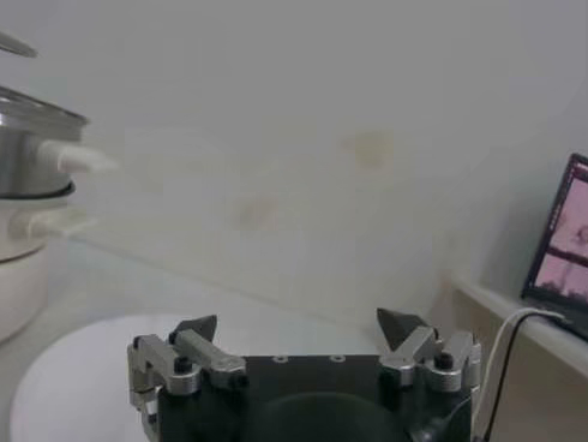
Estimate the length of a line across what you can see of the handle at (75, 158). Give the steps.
Real span ≈ 6.9 cm
Endpoints: (36, 153), (117, 165)
Span in the image = √((117 - 36)² + (165 - 153)²) = 82 px
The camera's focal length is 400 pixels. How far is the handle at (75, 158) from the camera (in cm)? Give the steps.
Distance from the camera = focal length · real span / span in the image = 400 · 6.9 / 82 = 33.7 cm
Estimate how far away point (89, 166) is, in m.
0.334
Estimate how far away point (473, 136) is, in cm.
69.6
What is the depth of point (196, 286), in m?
0.665
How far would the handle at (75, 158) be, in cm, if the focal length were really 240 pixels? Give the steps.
Distance from the camera = focal length · real span / span in the image = 240 · 6.9 / 82 = 20.2 cm
